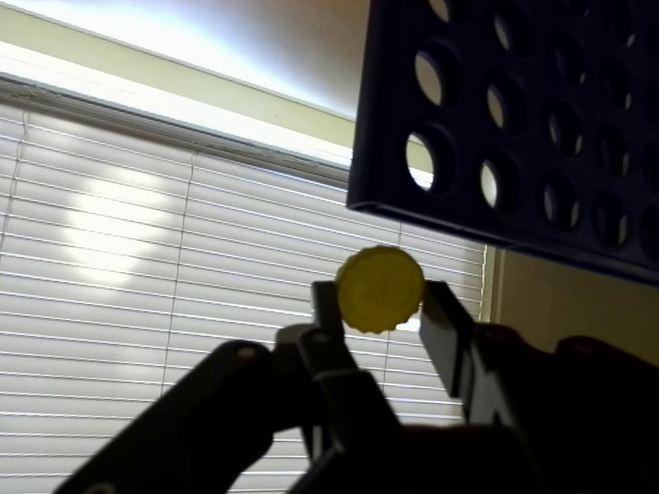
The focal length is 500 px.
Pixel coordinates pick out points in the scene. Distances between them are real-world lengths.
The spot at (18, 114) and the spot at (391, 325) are 54.0 centimeters apart.
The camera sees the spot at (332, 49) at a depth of 53.3 centimeters.
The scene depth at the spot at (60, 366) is 53.6 centimeters.
